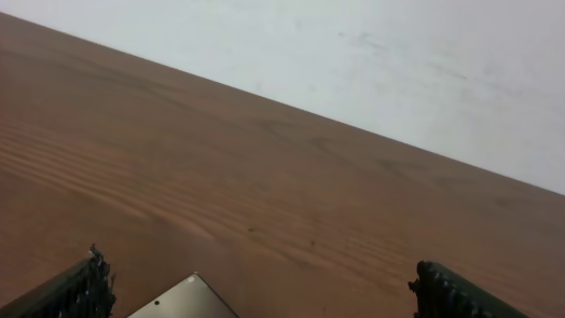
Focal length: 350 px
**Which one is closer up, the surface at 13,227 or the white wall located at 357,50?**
The surface at 13,227

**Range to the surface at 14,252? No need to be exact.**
248mm

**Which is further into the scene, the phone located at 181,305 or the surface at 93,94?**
The surface at 93,94

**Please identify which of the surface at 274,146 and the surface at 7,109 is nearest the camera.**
The surface at 7,109

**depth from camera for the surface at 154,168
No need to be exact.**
372mm

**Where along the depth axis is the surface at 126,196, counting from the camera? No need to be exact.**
326mm

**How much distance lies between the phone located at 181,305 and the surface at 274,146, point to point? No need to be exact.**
277mm

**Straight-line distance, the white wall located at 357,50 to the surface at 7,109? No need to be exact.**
481mm

